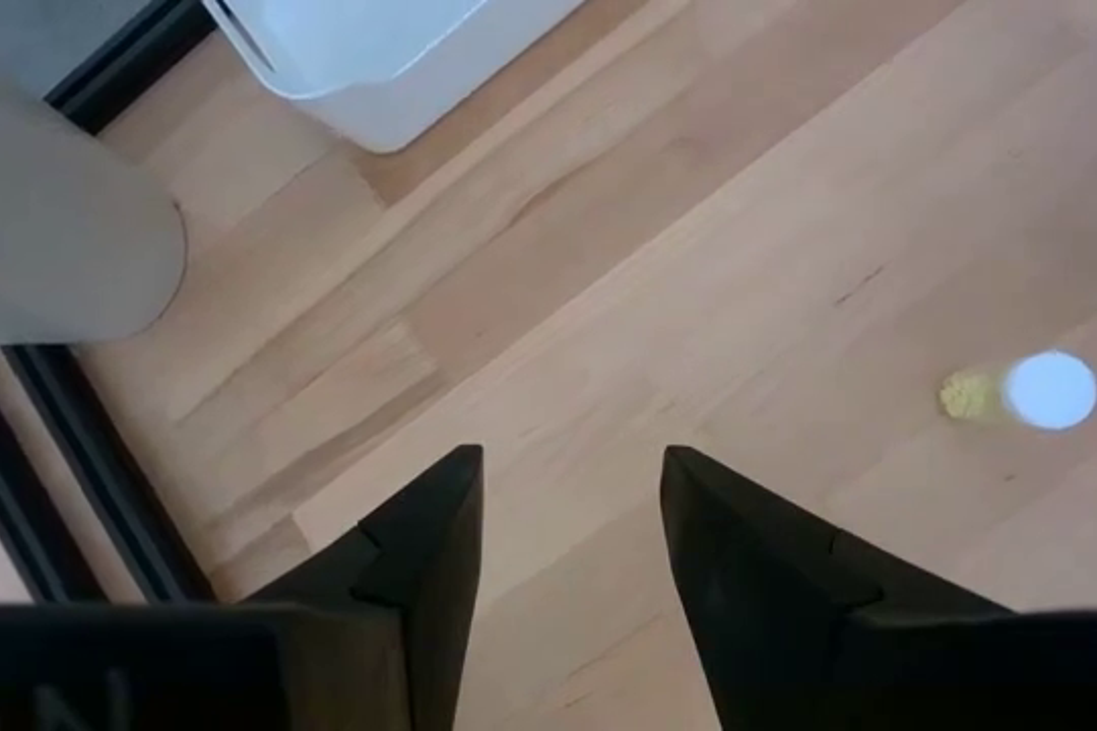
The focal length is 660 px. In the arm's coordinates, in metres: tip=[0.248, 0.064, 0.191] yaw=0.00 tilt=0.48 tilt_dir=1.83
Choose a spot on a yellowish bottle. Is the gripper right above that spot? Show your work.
Yellowish bottle: at (1051, 392)
Going straight down, the gripper lands at: (590, 463)
Offset right in the picture ≈ 0.160 m
Offset up in the picture ≈ 0.025 m
Picture right, in the arm's axes = (cos(yaw), sin(yaw)) = (cos(0.00), sin(0.00)) = (1.000, 0.000)
Picture up, in the arm's axes = (-sin(yaw), cos(yaw)) = (0.000, 1.000)
Move = offset right × picture right + offset up × picture up = 0.160 × (1.000, 0.000) + 0.025 × (0.000, 1.000) = (0.160, 0.025) m
Goal = tip + move = (0.248, 0.064) + (0.160, 0.025) = (0.408, 0.089) m
Length of the move = √(0.160² + 0.025²) = 0.162 m
Lined up (within 0.02 m)? 0.162 ≥ 0.02, so no
